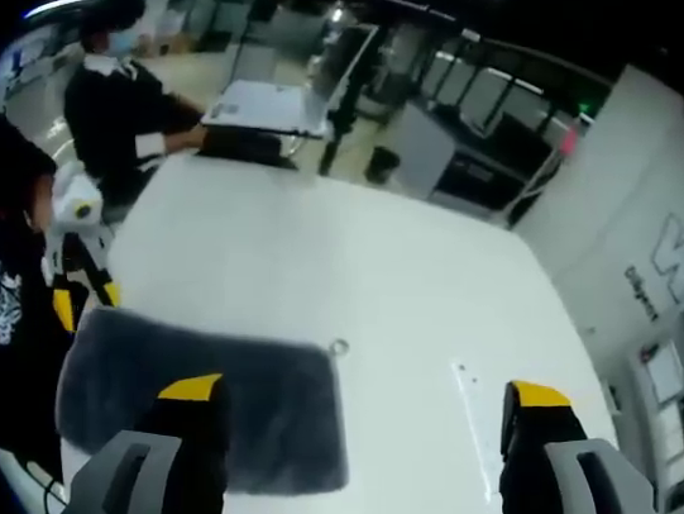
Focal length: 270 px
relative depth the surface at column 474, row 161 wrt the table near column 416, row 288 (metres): 1.522
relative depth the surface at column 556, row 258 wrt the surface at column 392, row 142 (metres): -0.692
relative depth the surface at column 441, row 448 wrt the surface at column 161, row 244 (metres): -0.074
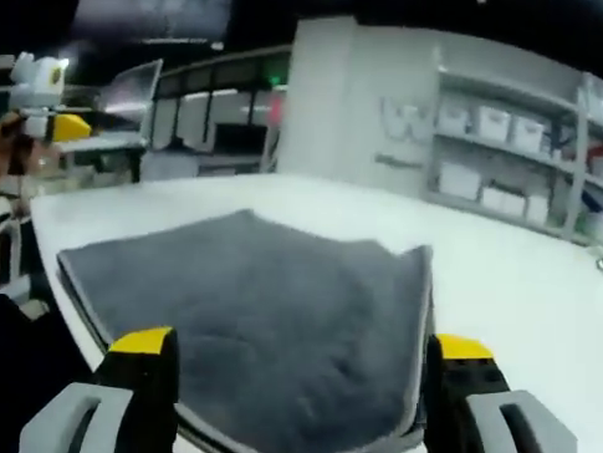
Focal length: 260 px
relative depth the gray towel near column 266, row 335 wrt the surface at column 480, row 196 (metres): -1.840
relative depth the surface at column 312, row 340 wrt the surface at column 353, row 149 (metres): -2.651
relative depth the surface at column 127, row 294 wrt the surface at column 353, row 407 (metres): 0.065
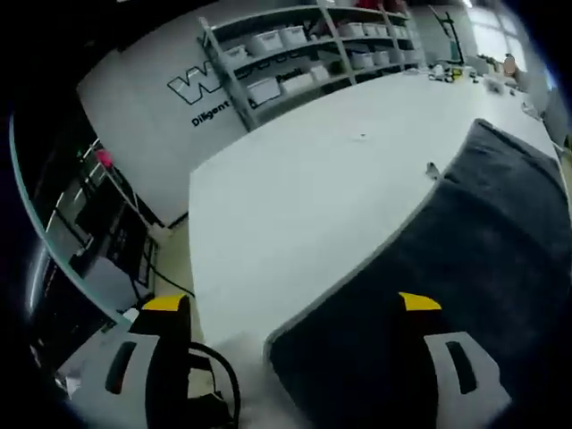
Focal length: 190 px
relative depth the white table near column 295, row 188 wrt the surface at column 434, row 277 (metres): 0.218
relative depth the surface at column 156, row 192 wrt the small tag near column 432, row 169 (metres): 1.720
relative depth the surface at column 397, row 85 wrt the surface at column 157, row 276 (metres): -0.851
